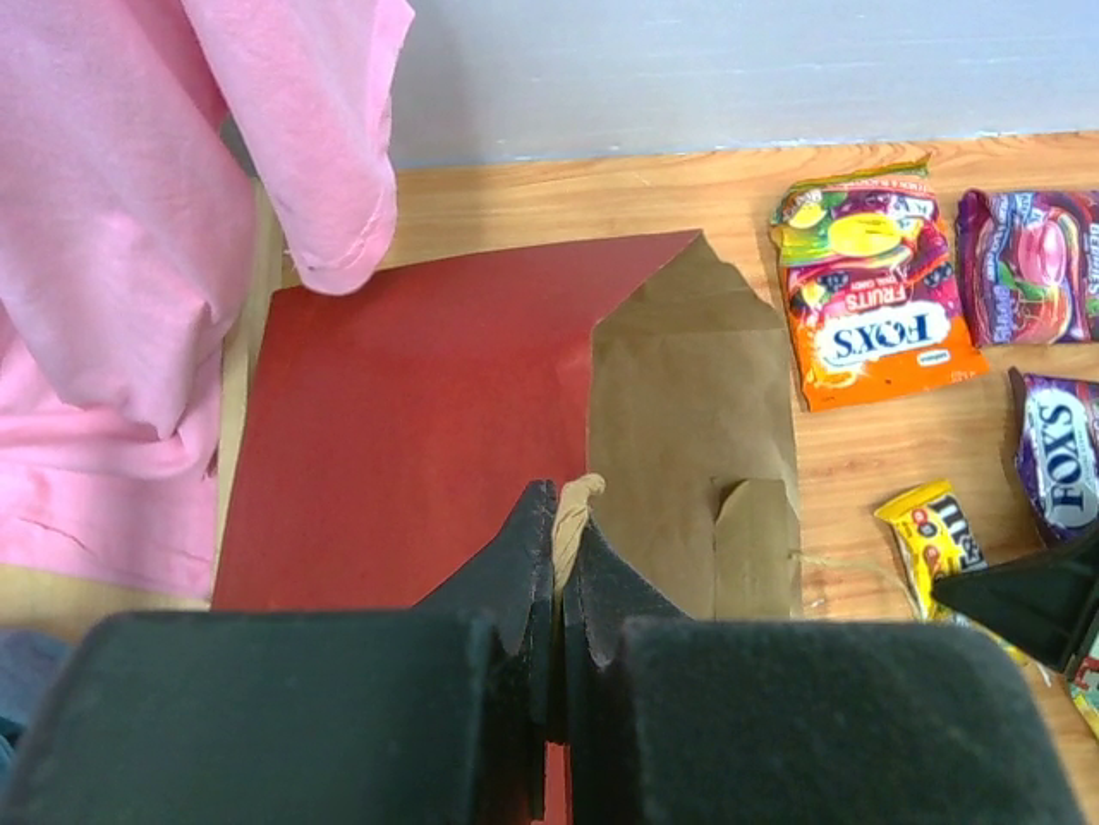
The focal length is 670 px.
Operator: Does the snacks stretch wider than 8 cm? Return a boolean.
Robot: True
Operator: From where this photo was taken, how far away is the snacks?
Robot: 48.2 cm
